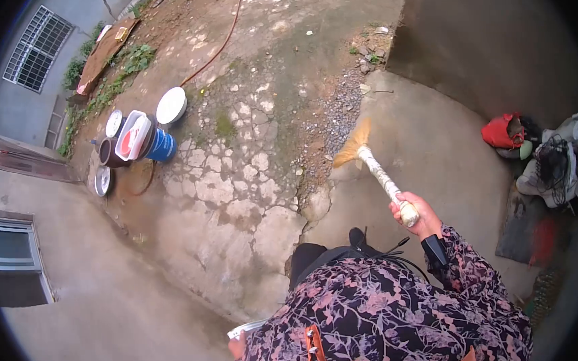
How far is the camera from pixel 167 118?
5.261 feet

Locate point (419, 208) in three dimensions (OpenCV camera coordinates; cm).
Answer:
(28.4, 6.1, 38.3)

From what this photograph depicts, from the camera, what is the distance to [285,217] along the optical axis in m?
1.418

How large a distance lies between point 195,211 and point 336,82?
153.2cm

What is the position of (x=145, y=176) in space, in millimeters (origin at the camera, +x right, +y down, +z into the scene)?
(-1446, -42, 1732)

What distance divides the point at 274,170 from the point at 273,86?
27.80 inches

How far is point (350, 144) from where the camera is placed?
0.998 m

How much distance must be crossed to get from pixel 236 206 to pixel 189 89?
4.150ft

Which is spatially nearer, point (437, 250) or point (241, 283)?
point (437, 250)

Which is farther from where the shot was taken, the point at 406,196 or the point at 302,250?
the point at 302,250

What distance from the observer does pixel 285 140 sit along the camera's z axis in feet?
4.908

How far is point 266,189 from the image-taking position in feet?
4.827

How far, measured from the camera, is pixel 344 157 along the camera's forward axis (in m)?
0.976

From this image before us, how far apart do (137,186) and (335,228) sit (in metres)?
1.957

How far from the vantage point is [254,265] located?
4.684 ft

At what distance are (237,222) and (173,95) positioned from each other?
52.62 inches

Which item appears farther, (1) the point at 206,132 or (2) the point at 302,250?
(1) the point at 206,132

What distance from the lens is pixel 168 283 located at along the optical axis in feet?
4.548

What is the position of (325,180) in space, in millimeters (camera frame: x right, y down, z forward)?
(248, 2, 1412)

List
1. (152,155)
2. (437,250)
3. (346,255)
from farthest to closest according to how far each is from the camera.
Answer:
1. (152,155)
2. (346,255)
3. (437,250)

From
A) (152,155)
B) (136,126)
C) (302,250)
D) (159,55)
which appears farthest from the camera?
(159,55)

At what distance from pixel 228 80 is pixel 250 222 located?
125.9 cm

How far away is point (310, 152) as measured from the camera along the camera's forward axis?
1.463 metres
